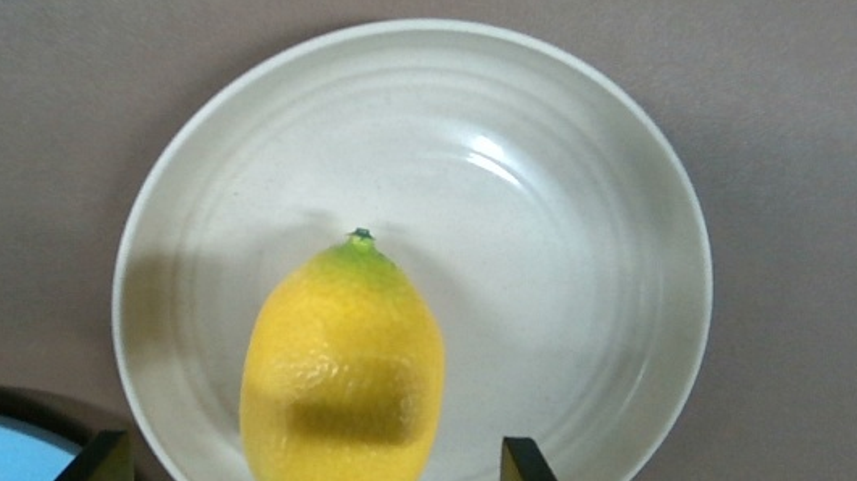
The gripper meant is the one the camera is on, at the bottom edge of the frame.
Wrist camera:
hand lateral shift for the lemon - 0.6 centimetres to the right.
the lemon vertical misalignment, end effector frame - 2.0 centimetres up.
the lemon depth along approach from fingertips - 0.9 centimetres.
